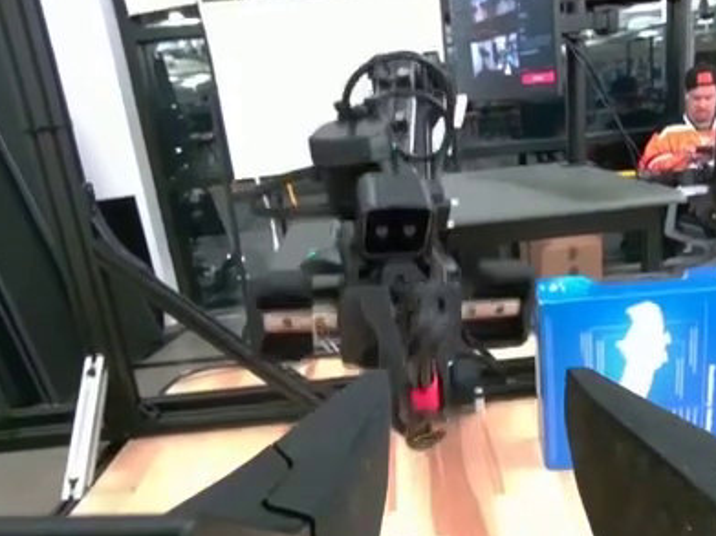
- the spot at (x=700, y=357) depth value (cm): 48.0
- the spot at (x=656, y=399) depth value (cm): 49.7
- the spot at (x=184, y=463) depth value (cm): 64.7
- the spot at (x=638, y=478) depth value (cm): 7.2
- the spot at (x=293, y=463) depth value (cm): 6.8
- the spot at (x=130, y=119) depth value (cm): 353.4
